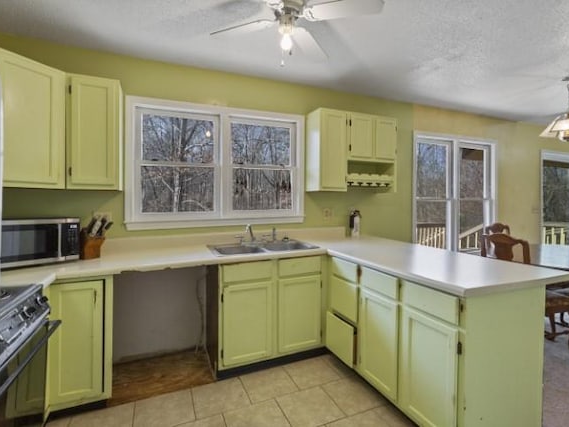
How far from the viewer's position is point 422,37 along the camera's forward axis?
2169 millimetres

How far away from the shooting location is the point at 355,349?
219 centimetres

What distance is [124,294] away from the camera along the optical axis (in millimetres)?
2531

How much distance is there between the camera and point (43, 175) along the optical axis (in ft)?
6.51

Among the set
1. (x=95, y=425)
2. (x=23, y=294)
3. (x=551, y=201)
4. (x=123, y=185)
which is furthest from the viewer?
(x=551, y=201)

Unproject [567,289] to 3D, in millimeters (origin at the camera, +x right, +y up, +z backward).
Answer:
(2523, -678, -2785)

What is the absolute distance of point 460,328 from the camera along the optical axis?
1.47m

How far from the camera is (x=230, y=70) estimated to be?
2773mm

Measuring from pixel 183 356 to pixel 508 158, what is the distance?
183 inches

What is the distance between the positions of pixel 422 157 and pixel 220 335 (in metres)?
3.09

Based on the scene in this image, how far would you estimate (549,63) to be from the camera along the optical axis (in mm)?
2532

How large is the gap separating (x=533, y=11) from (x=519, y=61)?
80cm

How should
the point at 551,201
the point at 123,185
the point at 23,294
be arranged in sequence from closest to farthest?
1. the point at 23,294
2. the point at 123,185
3. the point at 551,201

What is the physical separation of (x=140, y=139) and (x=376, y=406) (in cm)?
260

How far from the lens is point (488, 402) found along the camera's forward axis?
4.92 feet

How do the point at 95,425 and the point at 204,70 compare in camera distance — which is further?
the point at 204,70

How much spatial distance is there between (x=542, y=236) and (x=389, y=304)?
13.2 ft

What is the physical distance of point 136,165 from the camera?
8.52 feet

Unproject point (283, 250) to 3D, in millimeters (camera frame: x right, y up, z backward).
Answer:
(-7, -311, -2668)

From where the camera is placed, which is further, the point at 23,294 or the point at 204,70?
the point at 204,70

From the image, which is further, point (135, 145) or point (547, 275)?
point (135, 145)

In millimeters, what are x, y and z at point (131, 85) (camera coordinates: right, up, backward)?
(-1205, 1009, -2528)

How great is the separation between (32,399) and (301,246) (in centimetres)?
195
